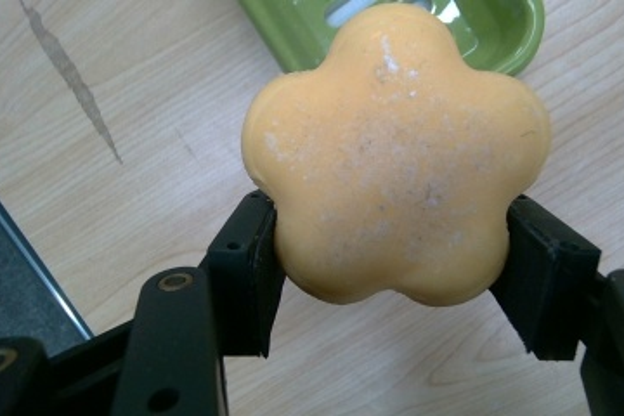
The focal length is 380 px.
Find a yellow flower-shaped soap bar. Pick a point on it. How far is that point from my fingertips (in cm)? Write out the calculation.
Where the fingertips would meet: at (378, 214), depth ≈ 11.2 cm
Yellow flower-shaped soap bar: at (397, 139), depth ≈ 7.5 cm
Forward = object depth - fingertip depth = 7.5 - 11.2 = -3.7 cm
Right of the fingertips ≈ 0.1 cm
Down from the fingertips ≈ -1.6 cm
Straight-line distance = √(forward² + right² + down²) = √((-3.7)² + 0.1² + (-1.6)²) = 4.0 cm
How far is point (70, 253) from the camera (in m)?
0.20
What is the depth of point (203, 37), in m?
0.18
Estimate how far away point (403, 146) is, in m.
0.07
